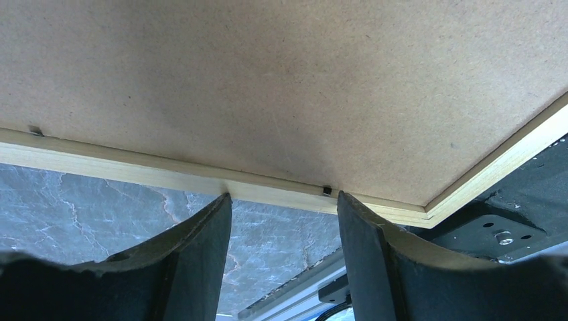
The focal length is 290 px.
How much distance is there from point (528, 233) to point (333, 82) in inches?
7.36

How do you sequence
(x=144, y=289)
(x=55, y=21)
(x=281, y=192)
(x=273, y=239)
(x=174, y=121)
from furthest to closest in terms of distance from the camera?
(x=273, y=239) > (x=281, y=192) > (x=174, y=121) > (x=55, y=21) > (x=144, y=289)

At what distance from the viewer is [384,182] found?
14.9 centimetres

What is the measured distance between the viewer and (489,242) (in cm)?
20.3

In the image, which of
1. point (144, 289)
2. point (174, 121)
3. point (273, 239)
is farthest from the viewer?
point (273, 239)

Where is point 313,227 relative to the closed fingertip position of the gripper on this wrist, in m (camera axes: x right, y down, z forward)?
(0.020, 0.028, 0.055)

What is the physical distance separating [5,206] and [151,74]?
16.0 cm

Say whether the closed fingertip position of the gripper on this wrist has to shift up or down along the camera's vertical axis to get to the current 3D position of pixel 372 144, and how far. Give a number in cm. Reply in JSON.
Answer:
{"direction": "up", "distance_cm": 2.6}

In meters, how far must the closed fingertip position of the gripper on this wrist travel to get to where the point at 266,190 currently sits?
0.011

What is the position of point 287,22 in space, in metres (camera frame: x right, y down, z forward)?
(-0.001, -0.043, 0.088)

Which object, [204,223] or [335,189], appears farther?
[335,189]

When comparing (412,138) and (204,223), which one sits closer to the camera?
(204,223)

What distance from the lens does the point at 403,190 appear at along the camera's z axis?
15.3 cm

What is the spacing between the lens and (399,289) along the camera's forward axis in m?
0.066

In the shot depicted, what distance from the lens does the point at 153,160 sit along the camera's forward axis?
13.2 centimetres

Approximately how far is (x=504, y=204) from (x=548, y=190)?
0.076 feet

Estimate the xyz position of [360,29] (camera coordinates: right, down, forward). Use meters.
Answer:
(0.022, -0.041, 0.090)

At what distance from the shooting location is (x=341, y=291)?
0.279 metres

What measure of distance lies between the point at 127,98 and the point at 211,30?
1.76 inches

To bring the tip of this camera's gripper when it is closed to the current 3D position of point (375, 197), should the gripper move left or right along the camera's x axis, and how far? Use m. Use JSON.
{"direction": "right", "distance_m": 0.050}

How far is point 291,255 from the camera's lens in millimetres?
242

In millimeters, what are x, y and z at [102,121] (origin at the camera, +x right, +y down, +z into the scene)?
(-76, -17, 117)

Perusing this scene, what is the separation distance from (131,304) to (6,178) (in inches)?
6.44

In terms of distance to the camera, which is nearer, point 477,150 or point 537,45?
point 537,45

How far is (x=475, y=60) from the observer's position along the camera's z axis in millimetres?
97

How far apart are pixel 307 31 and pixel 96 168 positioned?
0.110m

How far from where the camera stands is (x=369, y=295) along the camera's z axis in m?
0.091
